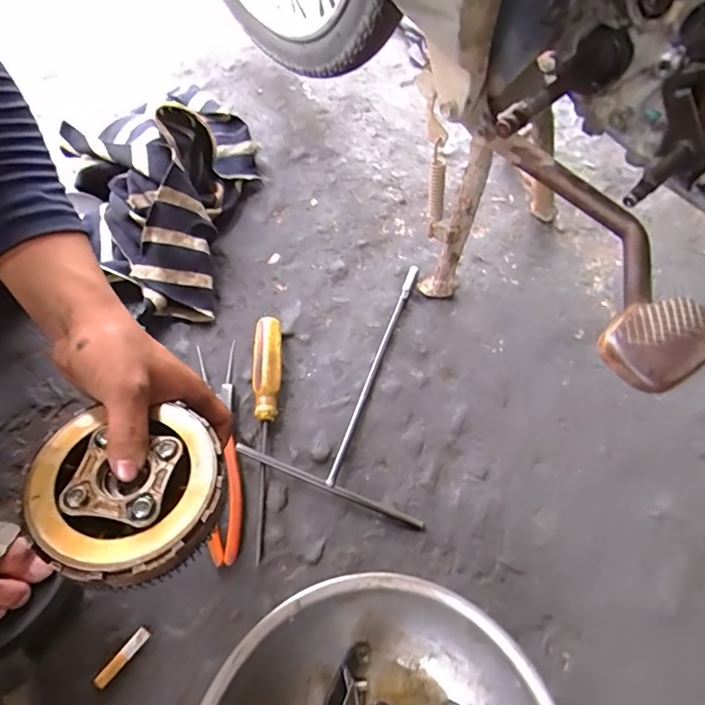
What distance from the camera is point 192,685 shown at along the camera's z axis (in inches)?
15.20

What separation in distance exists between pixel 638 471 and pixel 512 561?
0.555ft

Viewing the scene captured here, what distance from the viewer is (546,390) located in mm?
514

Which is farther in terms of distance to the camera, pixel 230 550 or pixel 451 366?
pixel 451 366

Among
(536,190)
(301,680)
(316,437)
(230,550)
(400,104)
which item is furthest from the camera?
(400,104)

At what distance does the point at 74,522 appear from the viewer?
271mm

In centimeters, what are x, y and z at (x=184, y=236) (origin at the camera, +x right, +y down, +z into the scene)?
(-18.9, -13.2, 51.9)

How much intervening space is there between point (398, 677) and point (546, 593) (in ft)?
0.506

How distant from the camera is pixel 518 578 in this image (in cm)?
42.7

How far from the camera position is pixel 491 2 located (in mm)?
287

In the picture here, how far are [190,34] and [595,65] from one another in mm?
706

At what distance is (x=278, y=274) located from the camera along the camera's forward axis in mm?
574

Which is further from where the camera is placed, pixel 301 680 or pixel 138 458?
pixel 301 680

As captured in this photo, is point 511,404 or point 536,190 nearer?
point 511,404

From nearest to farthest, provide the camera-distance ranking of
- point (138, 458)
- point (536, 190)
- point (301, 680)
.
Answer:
point (138, 458), point (301, 680), point (536, 190)

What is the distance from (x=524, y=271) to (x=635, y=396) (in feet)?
0.649

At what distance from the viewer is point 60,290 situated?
308 millimetres

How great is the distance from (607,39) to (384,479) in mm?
412

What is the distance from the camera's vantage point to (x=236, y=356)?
1.706 feet

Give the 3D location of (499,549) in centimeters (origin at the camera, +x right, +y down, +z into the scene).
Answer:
(14.2, 19.0, 43.9)

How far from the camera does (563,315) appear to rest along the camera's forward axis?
1.820 ft

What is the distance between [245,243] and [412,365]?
27.2 centimetres

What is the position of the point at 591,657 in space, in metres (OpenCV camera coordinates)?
(0.209, 0.267, 0.396)
